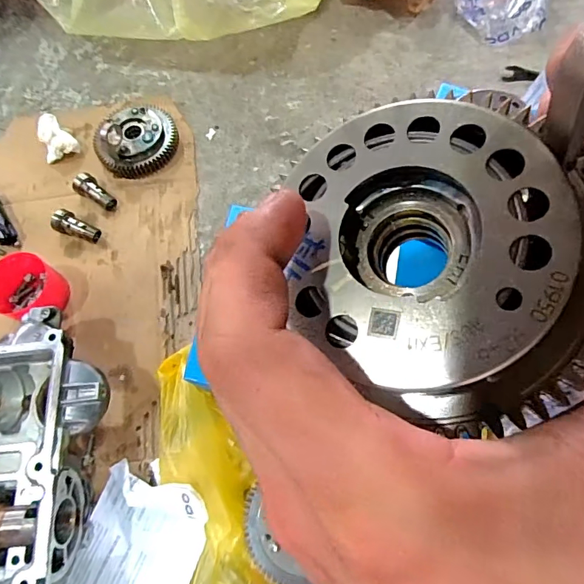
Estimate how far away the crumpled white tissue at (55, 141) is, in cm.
55.1
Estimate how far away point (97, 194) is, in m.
0.51
